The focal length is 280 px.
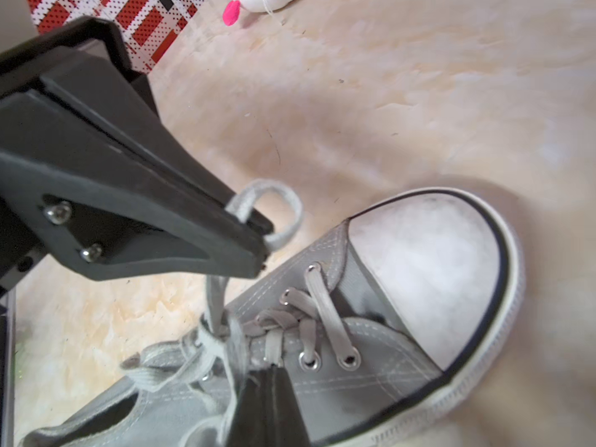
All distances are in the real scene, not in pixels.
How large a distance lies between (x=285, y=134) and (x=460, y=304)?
0.186 meters

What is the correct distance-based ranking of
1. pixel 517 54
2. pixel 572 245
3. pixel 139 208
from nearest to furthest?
pixel 139 208 < pixel 572 245 < pixel 517 54

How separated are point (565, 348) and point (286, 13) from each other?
0.371 metres

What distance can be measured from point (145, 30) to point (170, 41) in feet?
0.158

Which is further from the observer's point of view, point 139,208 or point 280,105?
point 280,105

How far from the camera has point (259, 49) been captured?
0.335 meters

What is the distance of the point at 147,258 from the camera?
0.313ft

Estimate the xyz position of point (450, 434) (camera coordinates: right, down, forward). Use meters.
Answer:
(0.064, 0.084, 0.128)

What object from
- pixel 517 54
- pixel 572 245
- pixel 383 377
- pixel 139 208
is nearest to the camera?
pixel 139 208

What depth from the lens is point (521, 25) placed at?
198 millimetres

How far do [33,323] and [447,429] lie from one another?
0.443 meters

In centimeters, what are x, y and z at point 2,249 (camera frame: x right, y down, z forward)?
(-9.7, 0.8, 8.1)

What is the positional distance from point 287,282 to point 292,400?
6.9 cm

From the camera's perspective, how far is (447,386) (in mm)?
115

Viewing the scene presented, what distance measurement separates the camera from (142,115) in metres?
0.083

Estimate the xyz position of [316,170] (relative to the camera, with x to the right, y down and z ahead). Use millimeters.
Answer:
(12, -37, 220)

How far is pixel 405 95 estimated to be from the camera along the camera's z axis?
21.4cm

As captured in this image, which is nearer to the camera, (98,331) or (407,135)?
(407,135)

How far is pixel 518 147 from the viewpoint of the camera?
6.54 inches

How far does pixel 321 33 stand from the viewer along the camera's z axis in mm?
292

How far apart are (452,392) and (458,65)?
0.614 feet

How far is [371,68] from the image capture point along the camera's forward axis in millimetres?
240

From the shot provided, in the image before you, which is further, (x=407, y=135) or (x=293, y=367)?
(x=407, y=135)
